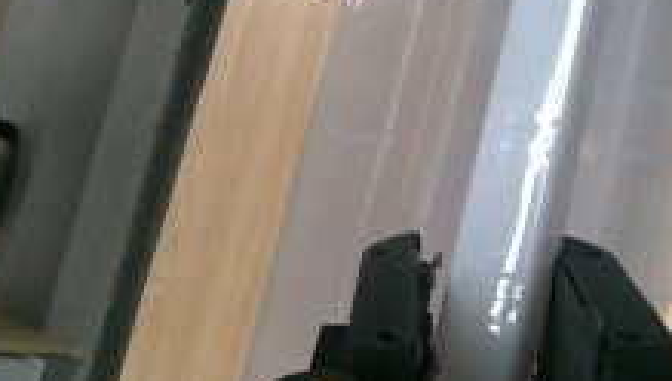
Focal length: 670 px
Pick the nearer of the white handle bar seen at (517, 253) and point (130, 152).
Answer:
The white handle bar seen at (517, 253) is in front.
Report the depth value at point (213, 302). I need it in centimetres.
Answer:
About 45.3 centimetres.
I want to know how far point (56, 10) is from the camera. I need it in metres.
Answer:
1.896 metres.
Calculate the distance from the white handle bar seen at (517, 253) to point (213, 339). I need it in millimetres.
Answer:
Estimated: 379 millimetres.
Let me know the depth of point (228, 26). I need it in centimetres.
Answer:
Point (228, 26) sits about 51.8 centimetres away.
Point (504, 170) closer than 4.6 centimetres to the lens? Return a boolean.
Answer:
false
